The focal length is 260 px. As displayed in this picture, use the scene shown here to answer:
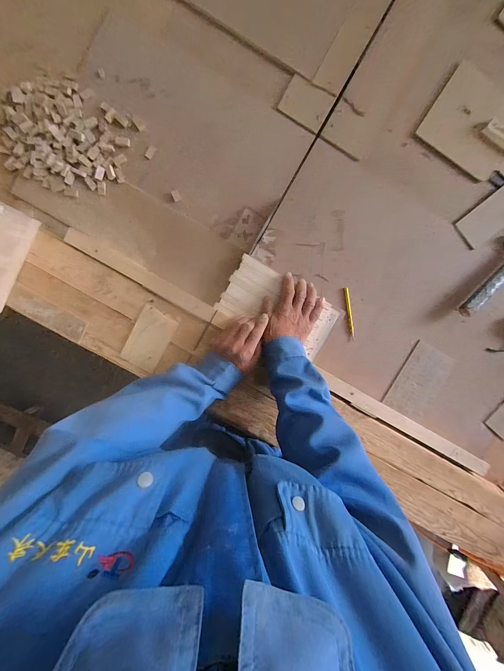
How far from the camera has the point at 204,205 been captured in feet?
1.83

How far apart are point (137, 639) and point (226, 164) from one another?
674mm

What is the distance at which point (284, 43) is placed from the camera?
52.4 centimetres

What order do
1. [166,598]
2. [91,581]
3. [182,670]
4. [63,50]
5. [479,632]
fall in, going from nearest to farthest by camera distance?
[182,670] < [166,598] < [91,581] < [63,50] < [479,632]

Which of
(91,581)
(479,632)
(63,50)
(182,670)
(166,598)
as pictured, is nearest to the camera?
(182,670)

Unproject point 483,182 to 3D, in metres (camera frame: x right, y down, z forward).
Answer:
(0.491, -0.326, 0.544)

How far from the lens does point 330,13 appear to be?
1.708 ft

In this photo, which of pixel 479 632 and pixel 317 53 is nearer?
pixel 317 53

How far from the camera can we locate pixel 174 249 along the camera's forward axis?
55.9 centimetres

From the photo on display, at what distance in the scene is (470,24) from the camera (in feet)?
1.73

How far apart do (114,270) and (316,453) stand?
0.51 meters

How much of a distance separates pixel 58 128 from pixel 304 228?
544mm

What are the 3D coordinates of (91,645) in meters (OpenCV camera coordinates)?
(-0.079, 0.152, 0.125)

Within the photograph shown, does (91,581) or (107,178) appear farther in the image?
(107,178)

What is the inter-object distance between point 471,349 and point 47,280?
0.94 m

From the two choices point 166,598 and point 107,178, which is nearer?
point 166,598

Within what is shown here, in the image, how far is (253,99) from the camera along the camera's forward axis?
539mm

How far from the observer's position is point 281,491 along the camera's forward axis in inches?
10.72

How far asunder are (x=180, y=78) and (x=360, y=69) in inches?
14.67

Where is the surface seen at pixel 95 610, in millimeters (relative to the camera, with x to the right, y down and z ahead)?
(-84, 148, 138)

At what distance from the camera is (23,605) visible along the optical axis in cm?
15.9

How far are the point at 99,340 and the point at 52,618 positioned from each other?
0.48 metres

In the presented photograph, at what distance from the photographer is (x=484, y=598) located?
3.691 feet
